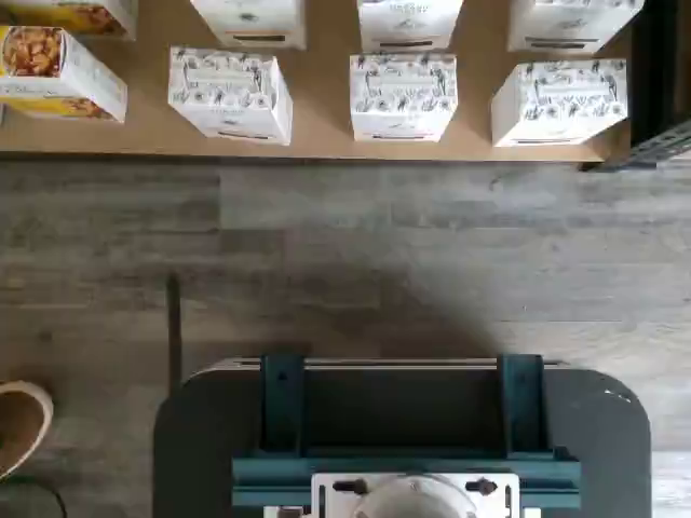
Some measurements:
<question>For this image, determine the depth of pixel 471,421. Answer in cm. Just the number.</question>
<answer>66.1</answer>
<question>For this image, determine the depth of pixel 435,241. Answer in cm. Just the number.</question>
<answer>99.9</answer>
<question>For this image, determine the depth of pixel 511,240. Answer in cm. Just the number.</question>
<answer>99.4</answer>
<question>For this image, determine the depth of pixel 15,192. Answer in cm. Just the number.</question>
<answer>102.5</answer>
<question>For this image, determine the depth of pixel 387,57. Answer in cm. Just the number.</question>
<answer>75.3</answer>
<question>For this image, determine the depth of pixel 81,200. Answer in cm. Just the number.</question>
<answer>102.1</answer>
<question>Where along the depth axis is pixel 439,337, counting from the camera? Answer in cm. Just the number.</question>
<answer>99.7</answer>
<question>Determine the distance from pixel 435,241 to pixel 81,200. Answer in cm. Just the number.</question>
<answer>55.5</answer>
